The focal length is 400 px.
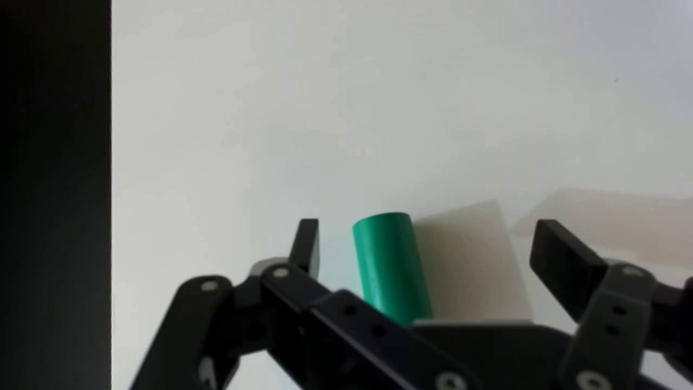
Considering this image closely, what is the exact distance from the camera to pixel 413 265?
6.90 inches

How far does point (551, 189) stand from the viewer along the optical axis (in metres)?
0.197

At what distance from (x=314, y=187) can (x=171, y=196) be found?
0.088 m

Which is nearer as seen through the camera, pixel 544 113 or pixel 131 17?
pixel 544 113

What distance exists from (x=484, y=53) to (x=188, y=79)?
0.186m

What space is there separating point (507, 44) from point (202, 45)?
19.4 centimetres

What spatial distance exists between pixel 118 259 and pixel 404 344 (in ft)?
0.692

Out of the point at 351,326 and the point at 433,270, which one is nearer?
the point at 351,326

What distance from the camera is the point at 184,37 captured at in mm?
274

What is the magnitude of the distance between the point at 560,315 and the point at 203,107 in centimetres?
23.0

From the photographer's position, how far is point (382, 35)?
243 mm

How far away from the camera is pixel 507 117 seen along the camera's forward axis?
0.212m

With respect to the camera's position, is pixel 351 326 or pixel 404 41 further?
pixel 404 41

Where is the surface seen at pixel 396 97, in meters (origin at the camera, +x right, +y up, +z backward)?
(0.027, 0.057, -0.228)

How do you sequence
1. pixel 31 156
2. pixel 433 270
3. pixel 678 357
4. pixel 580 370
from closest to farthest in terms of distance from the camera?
pixel 580 370
pixel 678 357
pixel 433 270
pixel 31 156

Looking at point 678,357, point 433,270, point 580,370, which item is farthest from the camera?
point 433,270

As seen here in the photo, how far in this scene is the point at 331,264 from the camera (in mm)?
207

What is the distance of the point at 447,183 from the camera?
8.20 inches

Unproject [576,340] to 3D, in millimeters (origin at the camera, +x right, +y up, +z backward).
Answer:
(46, -29, -80)

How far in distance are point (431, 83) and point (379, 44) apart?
42mm

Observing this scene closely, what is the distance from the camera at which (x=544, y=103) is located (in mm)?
211

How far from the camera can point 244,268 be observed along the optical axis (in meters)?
0.216

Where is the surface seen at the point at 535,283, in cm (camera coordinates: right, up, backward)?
(8.8, -4.1, -18.6)
